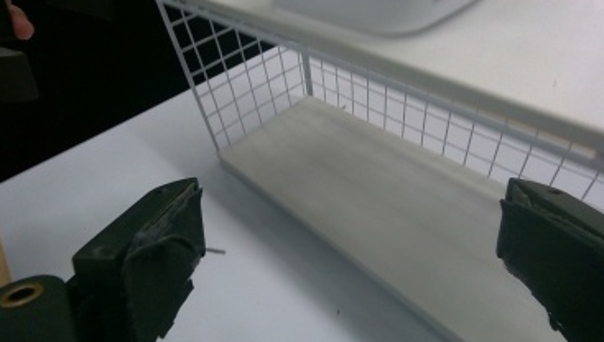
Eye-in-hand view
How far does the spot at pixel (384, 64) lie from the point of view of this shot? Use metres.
0.158

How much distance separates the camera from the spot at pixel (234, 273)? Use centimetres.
32.6

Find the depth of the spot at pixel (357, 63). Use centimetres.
16.9

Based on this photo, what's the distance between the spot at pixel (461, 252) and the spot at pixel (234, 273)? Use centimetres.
19.8

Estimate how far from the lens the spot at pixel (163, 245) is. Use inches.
2.9

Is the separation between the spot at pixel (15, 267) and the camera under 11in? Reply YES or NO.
NO

